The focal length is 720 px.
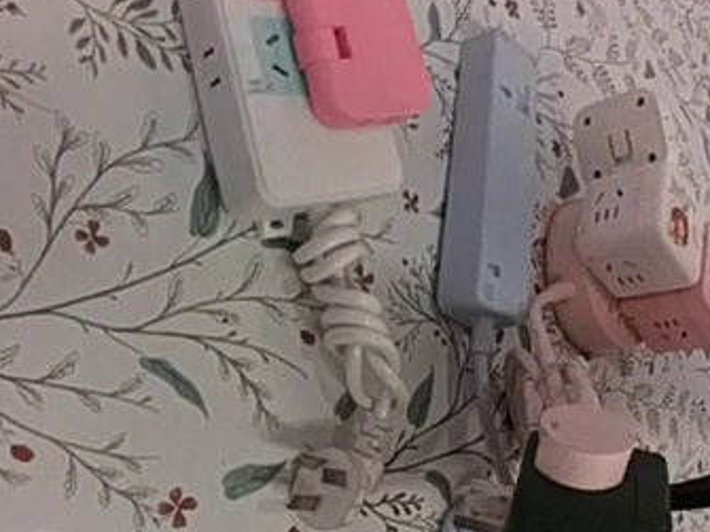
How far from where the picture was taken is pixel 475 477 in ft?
1.180

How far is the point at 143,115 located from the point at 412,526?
21.9 cm

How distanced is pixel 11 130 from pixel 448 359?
231 mm

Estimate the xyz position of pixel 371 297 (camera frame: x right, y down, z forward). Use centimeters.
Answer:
(0.7, 1.3, 28.6)

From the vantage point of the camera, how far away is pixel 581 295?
1.343 ft

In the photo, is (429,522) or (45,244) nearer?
(45,244)

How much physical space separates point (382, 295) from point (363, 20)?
4.94 inches

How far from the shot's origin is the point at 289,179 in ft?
0.888

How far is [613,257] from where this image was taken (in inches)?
15.60

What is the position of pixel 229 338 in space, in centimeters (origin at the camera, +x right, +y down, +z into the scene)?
(-4.9, 2.8, 27.8)

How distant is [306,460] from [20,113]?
0.560 ft

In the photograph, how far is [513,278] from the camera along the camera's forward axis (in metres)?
0.359

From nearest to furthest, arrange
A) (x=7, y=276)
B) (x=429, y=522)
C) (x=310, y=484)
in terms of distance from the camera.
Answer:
(x=7, y=276)
(x=310, y=484)
(x=429, y=522)

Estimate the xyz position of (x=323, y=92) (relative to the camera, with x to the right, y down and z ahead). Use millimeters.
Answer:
(-12, -68, 276)

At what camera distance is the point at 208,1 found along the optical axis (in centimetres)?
26.8

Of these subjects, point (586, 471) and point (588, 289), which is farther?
point (588, 289)

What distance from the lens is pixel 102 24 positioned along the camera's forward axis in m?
0.262

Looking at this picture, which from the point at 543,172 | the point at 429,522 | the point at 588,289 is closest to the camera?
the point at 429,522

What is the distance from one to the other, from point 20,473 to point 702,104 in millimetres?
724

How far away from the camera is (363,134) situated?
302mm

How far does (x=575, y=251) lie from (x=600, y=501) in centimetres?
21.1

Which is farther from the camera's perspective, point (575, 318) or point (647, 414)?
point (647, 414)

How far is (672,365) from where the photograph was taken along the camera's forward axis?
539 millimetres
